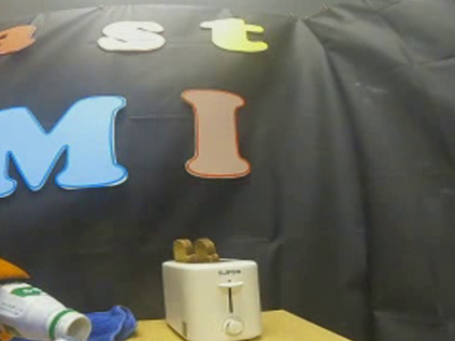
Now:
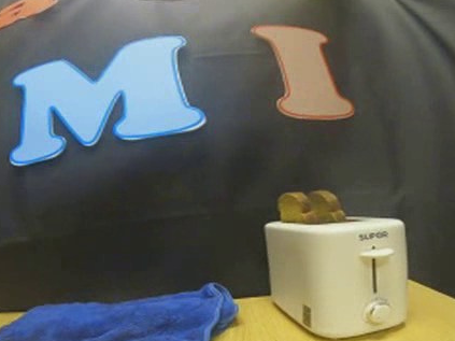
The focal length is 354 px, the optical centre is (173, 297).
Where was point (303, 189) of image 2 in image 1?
[191, 237]
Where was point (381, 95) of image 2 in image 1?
[277, 153]
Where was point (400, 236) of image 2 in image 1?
[253, 273]
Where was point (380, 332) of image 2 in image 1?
out of view
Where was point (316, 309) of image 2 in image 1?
[190, 323]
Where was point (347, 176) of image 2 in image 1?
[233, 226]
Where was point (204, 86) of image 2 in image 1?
[131, 146]
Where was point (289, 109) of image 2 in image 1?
[194, 169]
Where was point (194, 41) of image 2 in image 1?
[132, 102]
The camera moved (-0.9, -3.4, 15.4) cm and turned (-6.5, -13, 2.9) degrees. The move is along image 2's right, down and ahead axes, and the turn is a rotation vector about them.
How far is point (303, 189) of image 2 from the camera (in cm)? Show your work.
Match in image 1: (191, 237)
Lens distortion: too large to triangulate
Depth ≈ 53.4 cm
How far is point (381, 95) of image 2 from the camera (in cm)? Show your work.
Match in image 1: (277, 153)
Lens distortion: too large to triangulate
Depth ≈ 46.4 cm
